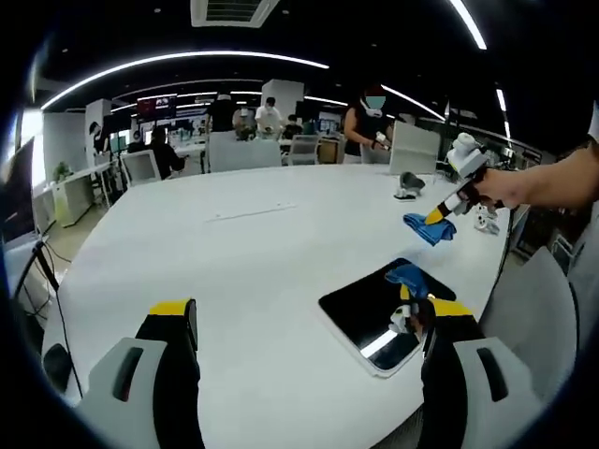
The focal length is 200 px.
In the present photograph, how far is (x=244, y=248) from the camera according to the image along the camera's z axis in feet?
1.419

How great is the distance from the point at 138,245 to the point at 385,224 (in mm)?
725

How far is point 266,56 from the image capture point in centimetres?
324.0

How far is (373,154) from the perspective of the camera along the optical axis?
5.117 ft

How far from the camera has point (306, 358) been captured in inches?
8.38

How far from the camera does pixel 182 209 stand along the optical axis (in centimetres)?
61.6

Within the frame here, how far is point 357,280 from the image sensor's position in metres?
0.354

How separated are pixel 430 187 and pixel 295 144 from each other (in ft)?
6.936

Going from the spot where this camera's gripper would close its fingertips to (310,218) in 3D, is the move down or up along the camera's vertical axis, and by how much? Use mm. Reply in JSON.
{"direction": "up", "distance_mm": 63}

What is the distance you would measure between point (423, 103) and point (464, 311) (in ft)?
20.135

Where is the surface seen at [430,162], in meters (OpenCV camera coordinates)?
(1.037, -0.512, 1.399)

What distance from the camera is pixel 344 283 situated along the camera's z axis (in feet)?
1.132

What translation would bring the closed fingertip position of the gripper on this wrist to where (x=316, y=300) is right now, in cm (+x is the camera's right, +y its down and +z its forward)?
(1.7, 7.7, 18.3)

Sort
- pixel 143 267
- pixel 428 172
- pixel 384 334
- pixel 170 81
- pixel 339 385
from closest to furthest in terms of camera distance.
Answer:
pixel 339 385 < pixel 384 334 < pixel 143 267 < pixel 428 172 < pixel 170 81

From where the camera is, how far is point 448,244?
472mm

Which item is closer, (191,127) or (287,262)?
(287,262)

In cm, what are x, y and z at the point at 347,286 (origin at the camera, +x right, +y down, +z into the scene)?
(7.1, 11.3, 33.4)

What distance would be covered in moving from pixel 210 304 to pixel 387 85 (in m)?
5.681

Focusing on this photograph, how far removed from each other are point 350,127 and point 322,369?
175.7 cm

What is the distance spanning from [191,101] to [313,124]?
10.737 ft

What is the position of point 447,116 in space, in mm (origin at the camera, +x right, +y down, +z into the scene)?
(1750, -1326, 1752)

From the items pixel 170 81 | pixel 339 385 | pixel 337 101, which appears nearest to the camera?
pixel 339 385

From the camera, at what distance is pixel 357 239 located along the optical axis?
487mm

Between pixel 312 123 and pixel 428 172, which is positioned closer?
pixel 428 172

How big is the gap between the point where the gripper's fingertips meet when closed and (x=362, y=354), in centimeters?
17.0

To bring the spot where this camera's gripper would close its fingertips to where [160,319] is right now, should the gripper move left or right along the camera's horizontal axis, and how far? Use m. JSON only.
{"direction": "left", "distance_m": 0.067}

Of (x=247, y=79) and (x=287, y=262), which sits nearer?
(x=287, y=262)
